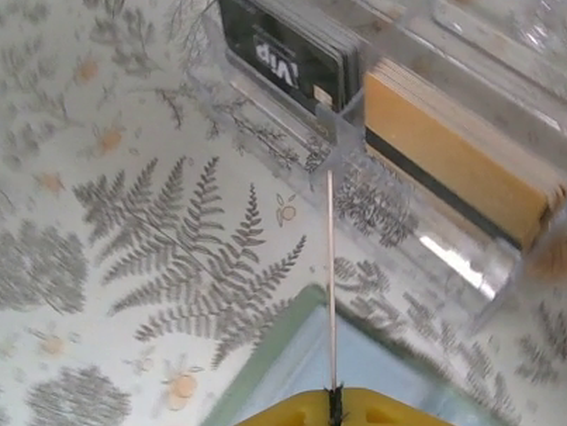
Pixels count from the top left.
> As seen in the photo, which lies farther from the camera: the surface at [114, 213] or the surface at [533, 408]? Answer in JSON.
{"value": "surface at [114, 213]"}
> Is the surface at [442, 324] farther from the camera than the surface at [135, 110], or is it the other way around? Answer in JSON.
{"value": "surface at [135, 110]"}
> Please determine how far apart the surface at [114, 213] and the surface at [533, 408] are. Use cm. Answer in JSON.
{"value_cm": 23.7}
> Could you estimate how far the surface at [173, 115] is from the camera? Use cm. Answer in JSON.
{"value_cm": 33.1}
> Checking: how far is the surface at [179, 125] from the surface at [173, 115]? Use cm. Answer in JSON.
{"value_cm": 0.8}
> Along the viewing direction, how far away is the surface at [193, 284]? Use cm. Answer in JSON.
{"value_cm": 28.9}
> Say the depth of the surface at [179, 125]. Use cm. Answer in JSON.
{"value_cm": 32.8}
